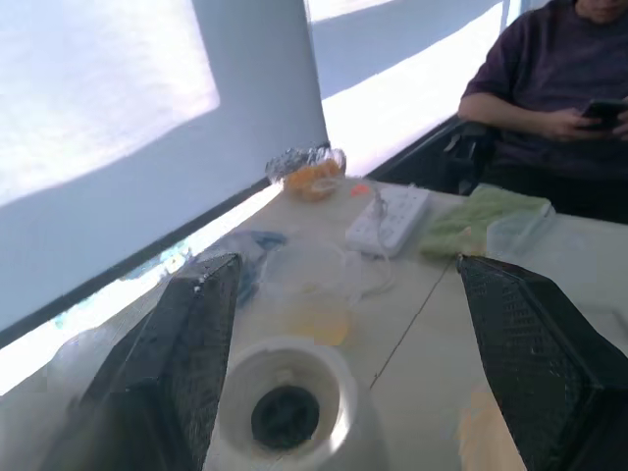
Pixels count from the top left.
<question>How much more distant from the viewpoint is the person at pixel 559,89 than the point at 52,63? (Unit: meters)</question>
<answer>Close to 0.291 meters.</answer>
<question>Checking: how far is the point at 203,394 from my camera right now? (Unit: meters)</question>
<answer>It's roughly 0.073 meters from the lens.</answer>
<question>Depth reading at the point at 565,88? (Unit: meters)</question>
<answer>It's roughly 0.883 meters from the lens.</answer>
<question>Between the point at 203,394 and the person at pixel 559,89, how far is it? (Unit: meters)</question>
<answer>About 1.083 meters apart.</answer>
